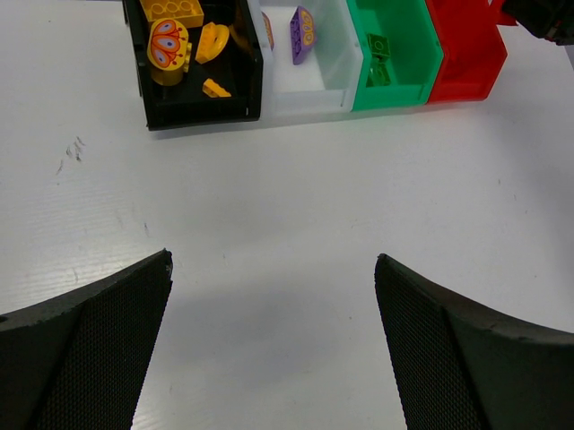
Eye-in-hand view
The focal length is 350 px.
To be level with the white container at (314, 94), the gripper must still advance 0.286 m.
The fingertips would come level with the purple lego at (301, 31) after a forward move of 0.369 m.
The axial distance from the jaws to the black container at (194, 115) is 0.231 m.
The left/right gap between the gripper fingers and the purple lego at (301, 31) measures 0.021 m to the right.
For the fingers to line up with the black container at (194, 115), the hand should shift 0.092 m to the left.
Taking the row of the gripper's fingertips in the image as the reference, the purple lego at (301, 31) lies above it.
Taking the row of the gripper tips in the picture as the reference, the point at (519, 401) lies below it.
